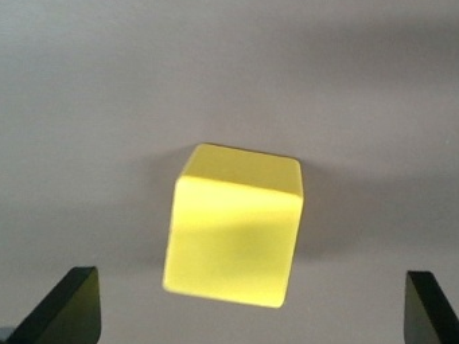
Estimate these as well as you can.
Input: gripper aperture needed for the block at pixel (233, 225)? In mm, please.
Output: 51 millimeters
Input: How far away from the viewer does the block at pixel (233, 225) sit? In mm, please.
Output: 204 millimeters
